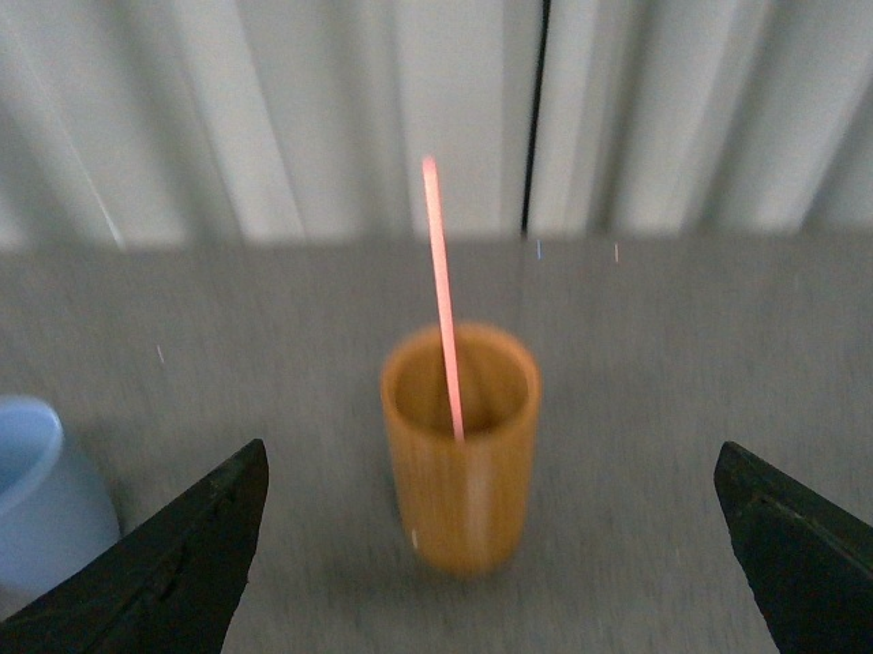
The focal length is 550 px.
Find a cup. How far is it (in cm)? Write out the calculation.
Pixel: (461, 491)
Endpoints: (390, 450), (534, 450)
Size in pixels = 534 − 390 = 144 px
True size ≈ 7.2 cm
Distance from the camera = focal length × true size ÷ size in pixels = 550 × 7.2 ÷ 144 = 27.5 cm
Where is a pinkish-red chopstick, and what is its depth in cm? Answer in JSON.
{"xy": [434, 200], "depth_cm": 27.2}
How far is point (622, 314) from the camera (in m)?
0.503
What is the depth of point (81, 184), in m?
0.581
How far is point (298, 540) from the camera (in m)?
0.349
